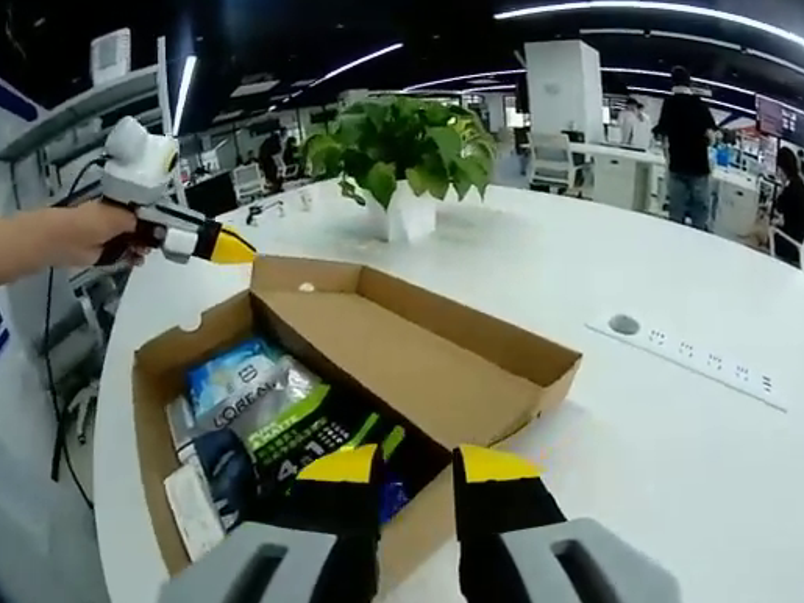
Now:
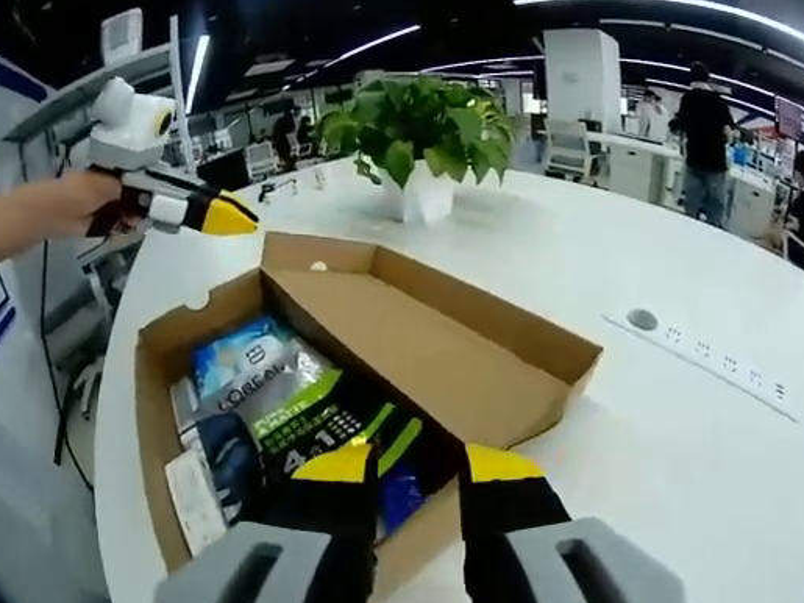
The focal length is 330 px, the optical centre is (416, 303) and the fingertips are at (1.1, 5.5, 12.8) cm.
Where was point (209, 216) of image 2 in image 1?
[217, 247]
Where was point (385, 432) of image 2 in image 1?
[371, 440]
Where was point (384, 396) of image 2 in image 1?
[370, 407]
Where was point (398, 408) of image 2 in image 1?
[383, 417]
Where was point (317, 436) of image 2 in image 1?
[308, 447]
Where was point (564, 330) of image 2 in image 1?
[546, 340]
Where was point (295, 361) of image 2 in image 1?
[286, 378]
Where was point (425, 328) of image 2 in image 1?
[409, 344]
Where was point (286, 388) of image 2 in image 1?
[278, 403]
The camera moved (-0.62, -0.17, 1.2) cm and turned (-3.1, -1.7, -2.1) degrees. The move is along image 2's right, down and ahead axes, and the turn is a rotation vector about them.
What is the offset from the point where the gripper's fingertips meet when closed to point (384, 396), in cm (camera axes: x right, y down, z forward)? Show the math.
Same point in image 1: (370, 407)
Lens distortion: too large to triangulate
Estimated depth ≈ 18.3 cm
Right of the camera = (x - centre x) · depth / focal length = (384 - 416) · 18.3 / 330 = -1.8 cm
Down from the camera = (y - centre y) · depth / focal length = (396 - 303) · 18.3 / 330 = 5.2 cm
From the fingertips = (right, down, depth) - fingertips = (-1.8, 5.2, 18.3) - (1.1, 5.5, 12.8) = (-2.9, -0.3, 5.5) cm
Would the fingertips close on that exact spot? no
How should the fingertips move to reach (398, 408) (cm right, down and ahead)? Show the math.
Same point in image 1: (383, 417)
Lens distortion: too large to triangulate
Estimated depth ≈ 17.2 cm
Right of the camera ≈ -1.0 cm
Down from the camera ≈ 5.7 cm
From the fingertips = (right, down, depth) - fingertips = (-1.0, 5.7, 17.2) - (1.1, 5.5, 12.8) = (-2.1, 0.2, 4.4) cm
Would the fingertips close on that exact spot? no
